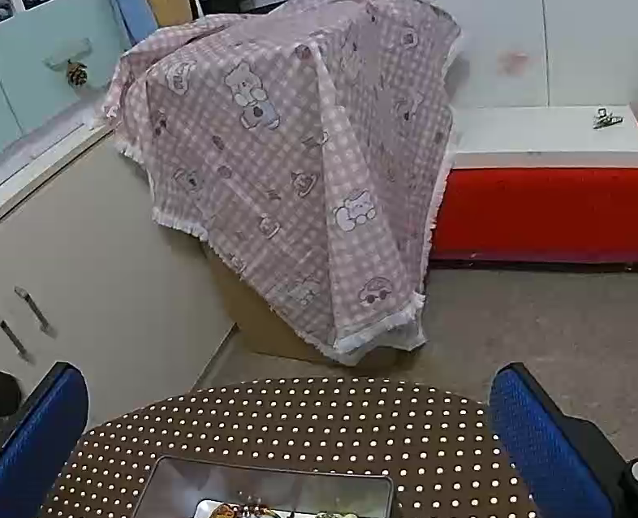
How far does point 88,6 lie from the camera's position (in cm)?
94.2

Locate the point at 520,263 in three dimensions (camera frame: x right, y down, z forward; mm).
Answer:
(612, 19, 1438)

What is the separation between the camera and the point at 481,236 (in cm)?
134.5

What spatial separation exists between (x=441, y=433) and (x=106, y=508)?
0.253 metres

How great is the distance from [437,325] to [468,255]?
0.759ft

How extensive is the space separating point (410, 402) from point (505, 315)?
1047 millimetres

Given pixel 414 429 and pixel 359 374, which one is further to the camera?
pixel 359 374

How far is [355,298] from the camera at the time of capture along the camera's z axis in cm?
94.2

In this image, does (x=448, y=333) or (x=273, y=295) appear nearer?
(x=273, y=295)

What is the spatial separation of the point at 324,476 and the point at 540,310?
1.195m

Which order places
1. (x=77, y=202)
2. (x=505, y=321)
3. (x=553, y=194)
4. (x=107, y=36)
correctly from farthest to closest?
(x=505, y=321) → (x=553, y=194) → (x=107, y=36) → (x=77, y=202)

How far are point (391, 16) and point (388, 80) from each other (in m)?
0.162

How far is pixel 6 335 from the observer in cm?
75.3

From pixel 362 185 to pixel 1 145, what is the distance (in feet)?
2.270

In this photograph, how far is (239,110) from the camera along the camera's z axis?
0.904m

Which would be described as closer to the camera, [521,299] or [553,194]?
[553,194]

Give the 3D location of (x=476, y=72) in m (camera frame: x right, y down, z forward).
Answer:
(0.485, -0.557, 1.400)

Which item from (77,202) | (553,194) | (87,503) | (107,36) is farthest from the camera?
(553,194)

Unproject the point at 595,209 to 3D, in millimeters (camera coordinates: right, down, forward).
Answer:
(721, -119, 1161)

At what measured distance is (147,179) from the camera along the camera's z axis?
1.057m

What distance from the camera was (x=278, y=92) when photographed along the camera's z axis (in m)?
0.848

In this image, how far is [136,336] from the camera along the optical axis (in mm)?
1060

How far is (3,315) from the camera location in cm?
74.6
